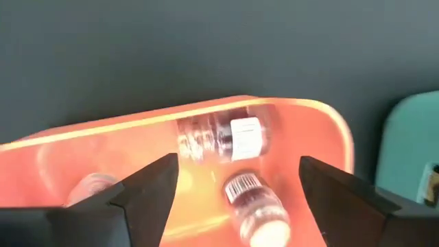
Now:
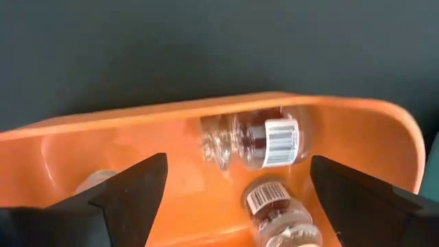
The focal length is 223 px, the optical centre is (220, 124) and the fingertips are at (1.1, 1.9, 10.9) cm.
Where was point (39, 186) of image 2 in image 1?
[37, 191]
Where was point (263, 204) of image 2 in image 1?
[238, 193]
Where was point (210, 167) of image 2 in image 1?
[189, 163]
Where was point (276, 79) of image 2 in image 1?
[243, 84]
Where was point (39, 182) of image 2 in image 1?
[37, 188]
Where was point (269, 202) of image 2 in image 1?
[243, 191]
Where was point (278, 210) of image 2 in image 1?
[251, 197]
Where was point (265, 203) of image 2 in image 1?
[240, 192]
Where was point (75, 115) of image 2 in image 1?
[68, 125]
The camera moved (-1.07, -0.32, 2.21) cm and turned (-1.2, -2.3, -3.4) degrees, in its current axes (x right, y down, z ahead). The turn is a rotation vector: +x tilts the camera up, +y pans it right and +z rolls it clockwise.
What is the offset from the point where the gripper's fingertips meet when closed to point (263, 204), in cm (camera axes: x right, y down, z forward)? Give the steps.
In image 1: (238, 193)
Lens distortion: small
With the camera's turn undone = (238, 193) rotated by (1.2, 2.3, 3.4) degrees = (243, 189)
Shift in x = 243 - 263 = -20 px
Pixels from centre = 243 - 220 = 23 px
Depth = (focal length * move right - pixels from centre * move ahead) / shift = (223 * (-1.07) - 23 * 2.21) / (-20) = (-238.61 - 50.83) / (-20) = -289.44 / (-20) = 14.5 cm
Right of the camera = (x - centre x) * depth / focal length = (263 - 220) * 14.5 / 223 = 2.8 cm
Down from the camera = (y - centre y) * depth / focal length = (204 - 124) * 14.5 / 223 = 5.2 cm
From the fingertips = (right, down, depth) - fingertips = (2.8, 5.2, 14.5) - (1.1, 1.9, 10.9) = (1.7, 3.3, 3.6) cm
Would closing now pinch that exact spot? no
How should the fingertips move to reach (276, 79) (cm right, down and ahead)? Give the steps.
In image 1: (243, 84)
Lens distortion: small
With the camera's turn undone = (243, 84) rotated by (1.2, 2.3, 3.4) degrees = (255, 81)
Shift in x = 255 - 276 = -21 px
Pixels from centre = 255 - 220 = 35 px
Depth = (focal length * move right - pixels from centre * move ahead) / shift = (223 * (-1.07) - 35 * 2.21) / (-21) = (-238.61 - 77.35) / (-21) = -315.96 / (-21) = 15.0 cm
Right of the camera = (x - centre x) * depth / focal length = (276 - 220) * 15.0 / 223 = 3.8 cm
Down from the camera = (y - centre y) * depth / focal length = (79 - 124) * 15.0 / 223 = -3.0 cm
From the fingertips = (right, down, depth) - fingertips = (3.8, -3.0, 15.0) - (1.1, 1.9, 10.9) = (2.7, -4.9, 4.1) cm
Would closing now pinch that exact spot? no
